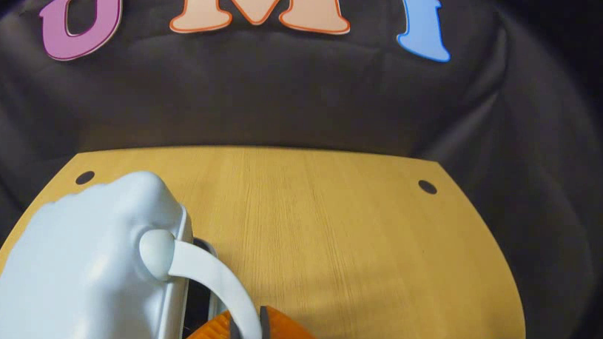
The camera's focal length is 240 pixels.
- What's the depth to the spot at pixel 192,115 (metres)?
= 0.483
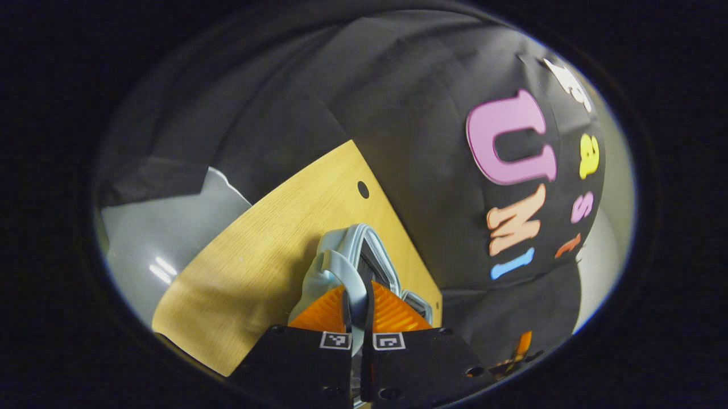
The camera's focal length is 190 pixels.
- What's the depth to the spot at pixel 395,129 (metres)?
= 0.474
